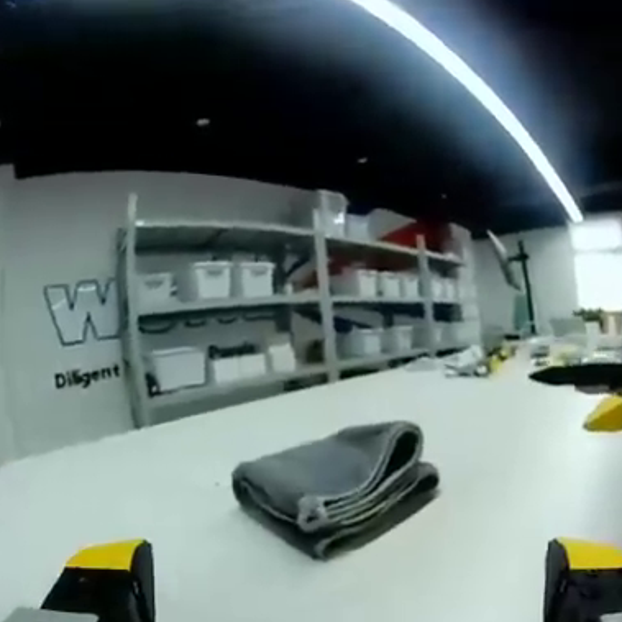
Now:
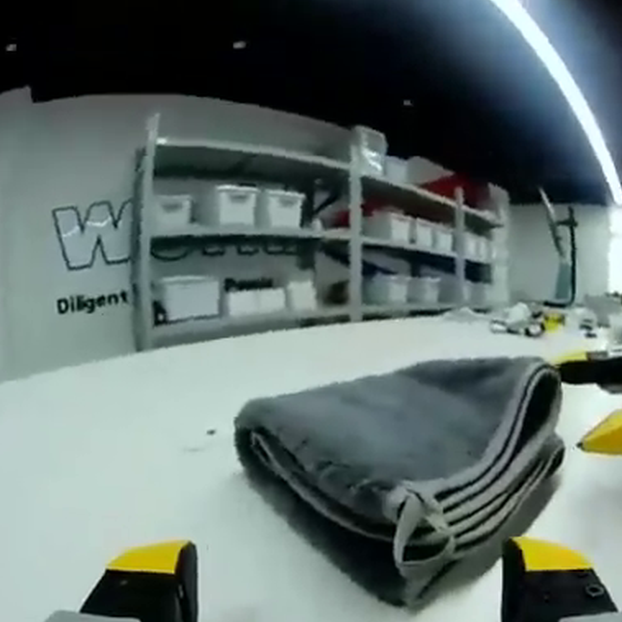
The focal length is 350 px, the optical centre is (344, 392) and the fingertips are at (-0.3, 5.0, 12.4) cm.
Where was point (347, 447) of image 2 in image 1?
[289, 483]
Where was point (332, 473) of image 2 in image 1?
[280, 497]
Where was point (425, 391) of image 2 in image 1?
[339, 447]
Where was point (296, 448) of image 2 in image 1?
[263, 485]
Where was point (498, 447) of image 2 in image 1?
[372, 475]
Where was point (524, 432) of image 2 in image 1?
[390, 466]
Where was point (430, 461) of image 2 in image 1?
[331, 486]
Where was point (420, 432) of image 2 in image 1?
[329, 471]
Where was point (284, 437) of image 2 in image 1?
[257, 480]
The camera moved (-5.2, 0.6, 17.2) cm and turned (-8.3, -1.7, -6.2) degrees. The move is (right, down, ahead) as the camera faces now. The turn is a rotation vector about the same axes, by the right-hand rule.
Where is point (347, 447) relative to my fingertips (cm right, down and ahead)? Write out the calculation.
Match in image 1: (289, 483)
Lens distortion: too large to triangulate
Depth by eye ≈ 15.6 cm
Right of the camera = (x - centre x) × depth / focal length = (347 - 344) × 15.6 / 350 = 0.1 cm
Down from the camera = (y - centre y) × depth / focal length = (447 - 392) × 15.6 / 350 = 2.5 cm
Offset = (right, down, depth) - fingertips = (0.1, 2.5, 15.6) - (-0.3, 5.0, 12.4) = (0.4, -2.5, 3.2) cm
Between the fingers? no
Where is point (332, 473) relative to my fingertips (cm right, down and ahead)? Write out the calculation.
Match in image 1: (280, 497)
Lens distortion: too large to triangulate
Depth by eye ≈ 14.8 cm
Right of the camera = (x - centre x) × depth / focal length = (332 - 344) × 14.8 / 350 = -0.5 cm
Down from the camera = (y - centre y) × depth / focal length = (473 - 392) × 14.8 / 350 = 3.4 cm
Offset = (right, down, depth) - fingertips = (-0.5, 3.4, 14.8) - (-0.3, 5.0, 12.4) = (-0.2, -1.6, 2.4) cm
Between the fingers? no
